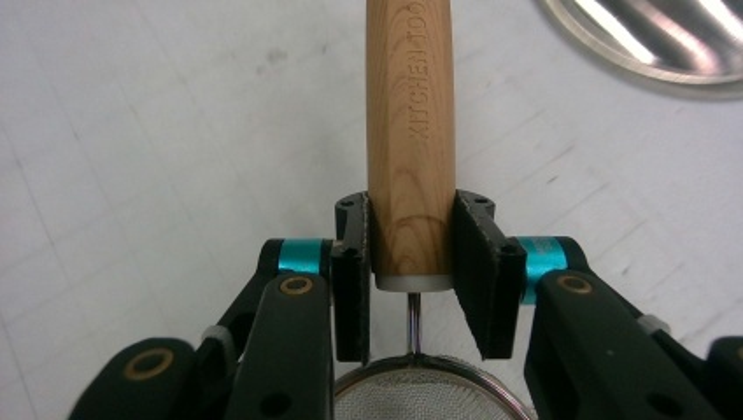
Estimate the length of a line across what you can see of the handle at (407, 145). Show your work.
Physical size ≈ 2.2 cm
Opposite edges: (369, 146), (453, 144)
Size in pixels = sqrt((453 - 369)^2 + (146 - 144)^2) = 84 px
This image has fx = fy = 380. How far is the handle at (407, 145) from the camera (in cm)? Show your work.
Depth = focal length * physical size / size in pixels = 380 * 2.2 / 84 = 10.0 cm
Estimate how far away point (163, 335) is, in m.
0.13
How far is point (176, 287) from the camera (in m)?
0.14
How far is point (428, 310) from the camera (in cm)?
13.4
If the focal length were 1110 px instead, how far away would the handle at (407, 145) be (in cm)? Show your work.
Depth = focal length * physical size / size in pixels = 1110 * 2.2 / 84 = 29.1 cm
